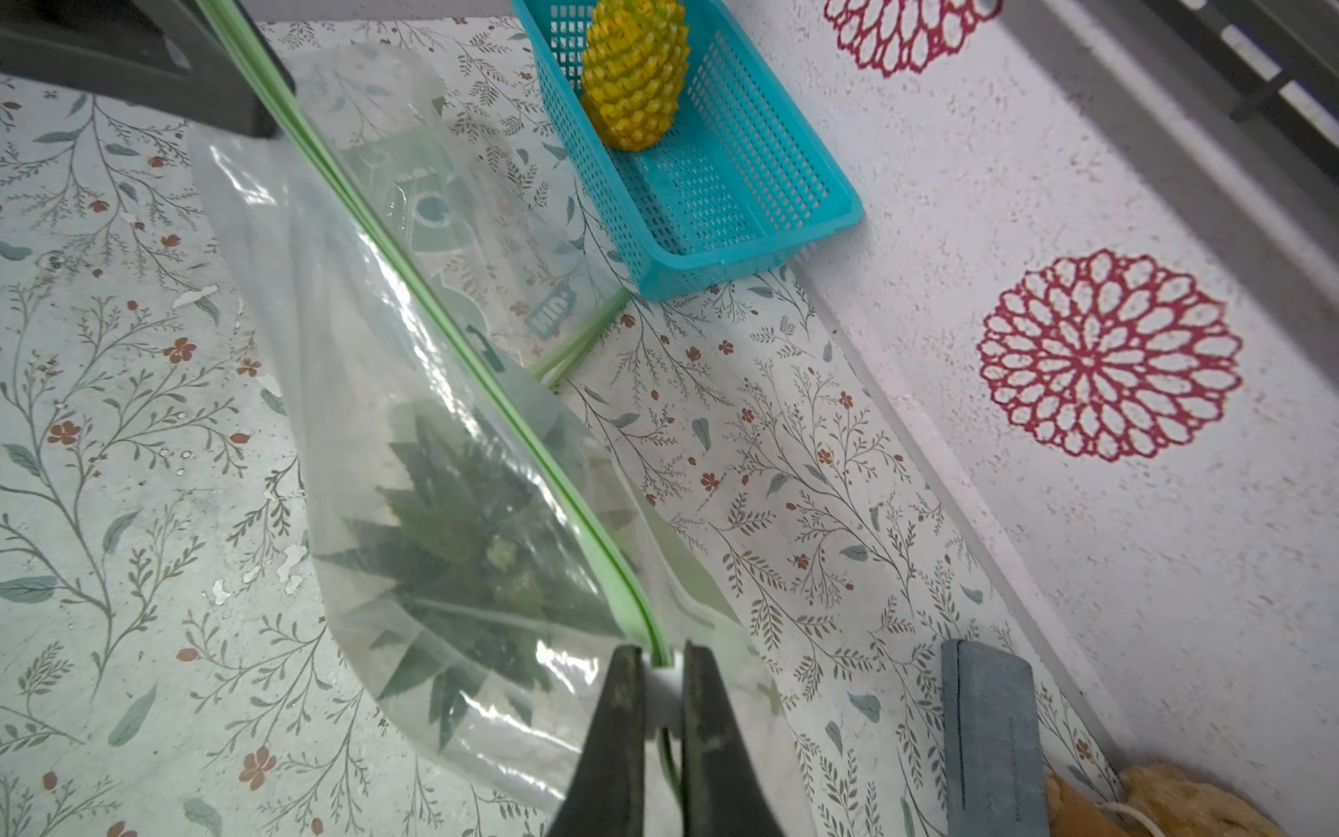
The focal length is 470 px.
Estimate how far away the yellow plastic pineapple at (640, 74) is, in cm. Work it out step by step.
Actual size ≈ 10.9 cm
Edge pixels: (584, 73), (684, 76)
Apparent size = √((684 - 584)² + (76 - 73)²) = 100 px
Depth = focal length · actual size / apparent size = 470 · 10.9 / 100 = 51.2 cm
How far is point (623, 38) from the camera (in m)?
0.465
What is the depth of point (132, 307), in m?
0.358
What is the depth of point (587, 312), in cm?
47.5
